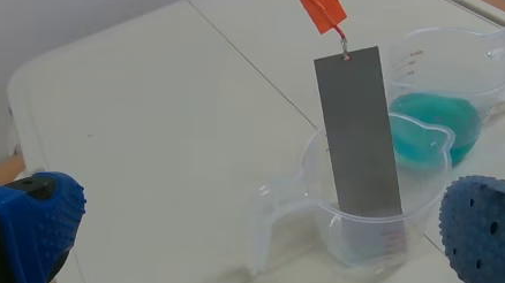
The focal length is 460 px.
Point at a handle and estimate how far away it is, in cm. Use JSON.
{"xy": [322, 6], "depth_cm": 30.2}
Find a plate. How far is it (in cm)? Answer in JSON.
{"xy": [360, 146], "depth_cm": 31.5}
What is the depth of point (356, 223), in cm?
32.5
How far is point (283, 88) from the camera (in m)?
0.481
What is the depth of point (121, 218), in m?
0.400
